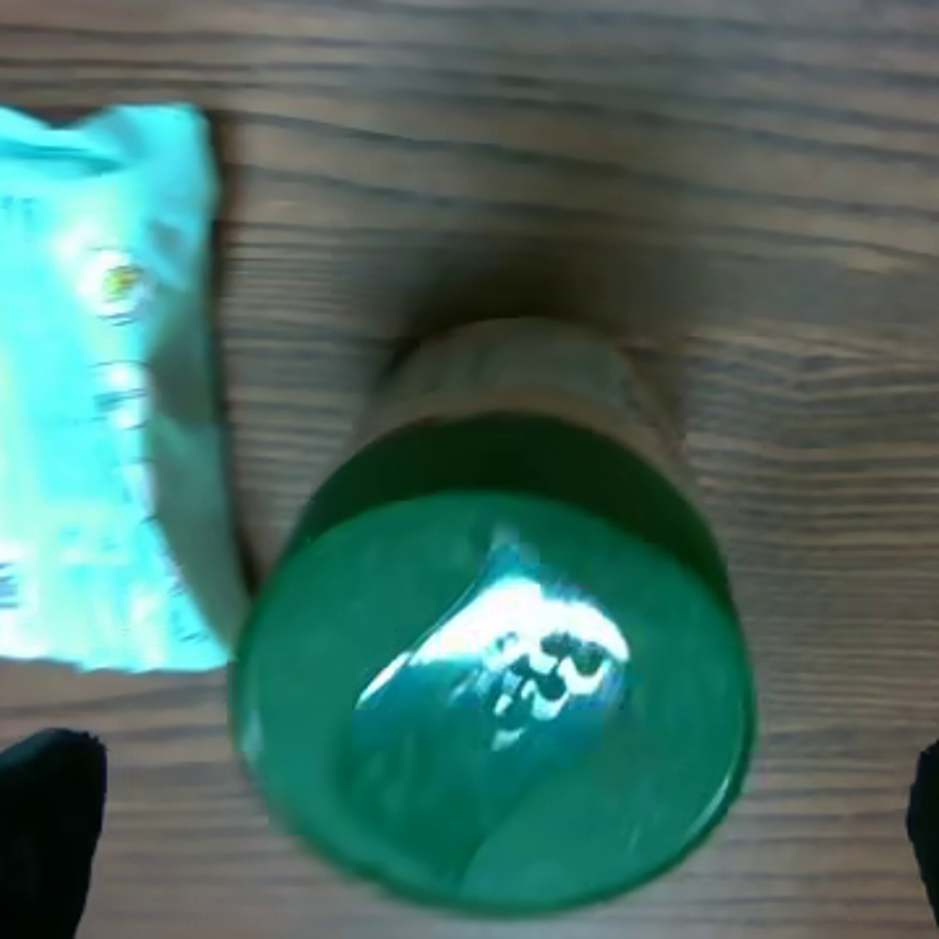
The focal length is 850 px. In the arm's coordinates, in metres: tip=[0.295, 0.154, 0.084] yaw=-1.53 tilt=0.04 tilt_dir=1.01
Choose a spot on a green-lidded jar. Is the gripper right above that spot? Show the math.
Green-lidded jar: at (496, 692)
Spot straight below the gripper: (511, 745)
Error right in the picture ≈ -0.002 m
Error up in the picture ≈ 0.007 m
Picture right, in the arm's axes = (cos(yaw), sin(yaw)) = (cos(-1.53), sin(-1.53)) = (0.041, -0.999)
Picture up, in the arm's axes = (-sin(yaw), cos(yaw)) = (0.999, 0.041)
Move = error right * picture right + error up * picture up = -0.002 * (0.041, -0.999) + 0.007 * (0.999, 0.041) = (0.007, 0.002) m
Goal = tip + move = (0.295, 0.154) + (0.007, 0.002) = (0.302, 0.156) m
Length of the move = sqrt(0.007^2 + 0.002^2) = 0.007 m
Lined up (within 0.02 m)? 0.007 < 0.02, so yes
